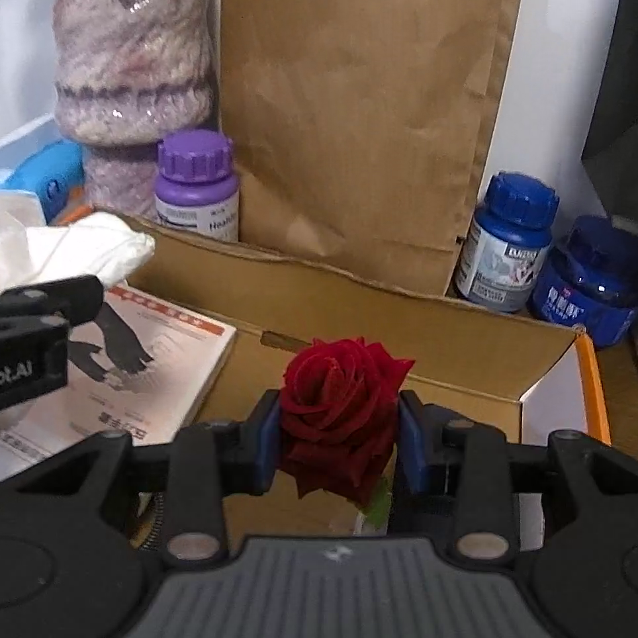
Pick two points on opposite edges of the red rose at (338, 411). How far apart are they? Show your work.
Actual size ≈ 4.3 cm
Edges: (320, 488), (355, 340)
Size in the image = sqrt((355 - 320)^2 + (488 - 340)^2) = 152 px
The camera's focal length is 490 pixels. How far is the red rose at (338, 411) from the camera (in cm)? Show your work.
Depth = focal length * actual size / size in the image = 490 * 4.3 / 152 = 13.9 cm
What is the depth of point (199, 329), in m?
0.285
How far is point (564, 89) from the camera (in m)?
0.324
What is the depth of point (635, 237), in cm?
33.6
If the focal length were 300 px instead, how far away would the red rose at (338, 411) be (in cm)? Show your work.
Depth = focal length * actual size / size in the image = 300 * 4.3 / 152 = 8.5 cm
